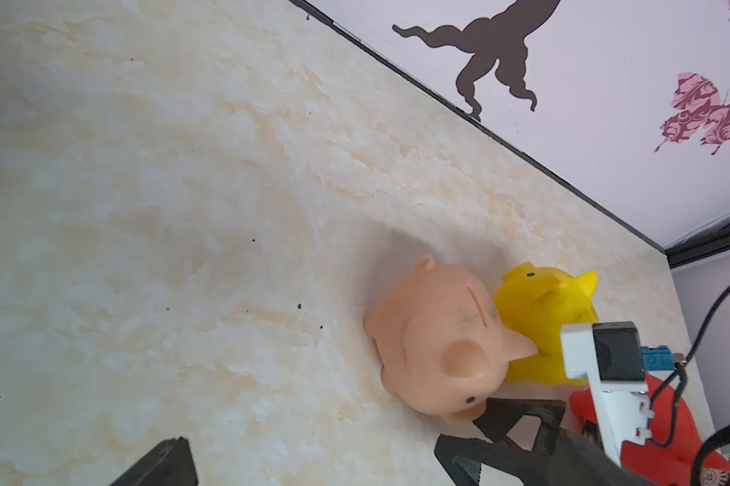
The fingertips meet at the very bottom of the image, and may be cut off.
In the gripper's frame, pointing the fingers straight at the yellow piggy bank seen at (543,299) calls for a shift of 165 millimeters to the right and 126 millimeters down.
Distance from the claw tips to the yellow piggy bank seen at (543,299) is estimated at 322 millimeters.
